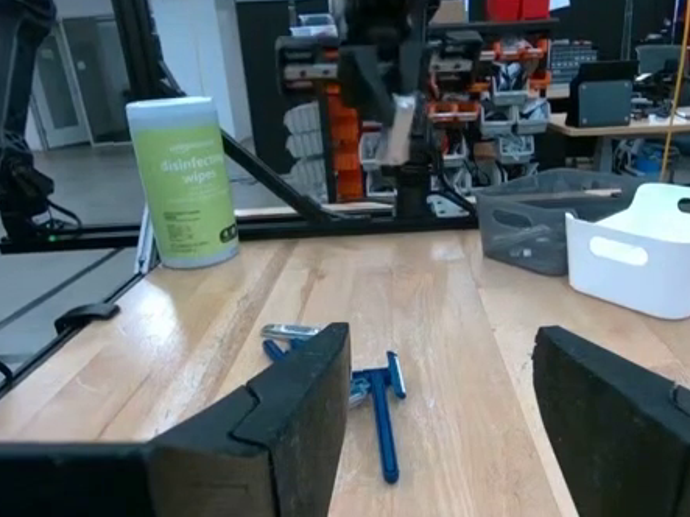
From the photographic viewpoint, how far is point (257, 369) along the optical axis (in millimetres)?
444

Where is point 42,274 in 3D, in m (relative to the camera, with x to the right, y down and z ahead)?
(-1.717, 0.093, 3.024)

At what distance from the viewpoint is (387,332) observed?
482mm

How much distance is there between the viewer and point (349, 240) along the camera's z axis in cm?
74.5

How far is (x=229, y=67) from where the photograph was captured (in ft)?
14.475

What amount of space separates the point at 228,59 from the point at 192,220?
4160mm

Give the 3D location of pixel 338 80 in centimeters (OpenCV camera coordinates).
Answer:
(-0.5, -15.2, 43.1)

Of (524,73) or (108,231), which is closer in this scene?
(108,231)

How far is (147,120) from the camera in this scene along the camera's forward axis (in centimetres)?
60.4

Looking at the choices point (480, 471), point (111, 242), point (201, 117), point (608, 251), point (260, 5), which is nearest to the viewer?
point (480, 471)

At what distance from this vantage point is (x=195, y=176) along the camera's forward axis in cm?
63.9

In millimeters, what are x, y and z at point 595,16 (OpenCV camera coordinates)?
(1978, -1916, 3799)

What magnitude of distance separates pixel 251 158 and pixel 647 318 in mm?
557

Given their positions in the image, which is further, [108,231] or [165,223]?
[108,231]

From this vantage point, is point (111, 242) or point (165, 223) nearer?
point (165, 223)

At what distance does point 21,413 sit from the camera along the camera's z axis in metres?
0.419

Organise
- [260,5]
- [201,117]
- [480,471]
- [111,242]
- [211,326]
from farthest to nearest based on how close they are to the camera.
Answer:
[260,5], [111,242], [201,117], [211,326], [480,471]

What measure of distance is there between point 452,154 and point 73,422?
7.567 ft

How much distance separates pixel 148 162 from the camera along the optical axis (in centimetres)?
62.7

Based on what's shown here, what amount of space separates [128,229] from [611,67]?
2167 mm

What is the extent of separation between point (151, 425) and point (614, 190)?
1.955 feet

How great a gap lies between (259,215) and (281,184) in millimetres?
67

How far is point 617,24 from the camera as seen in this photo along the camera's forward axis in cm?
379.4
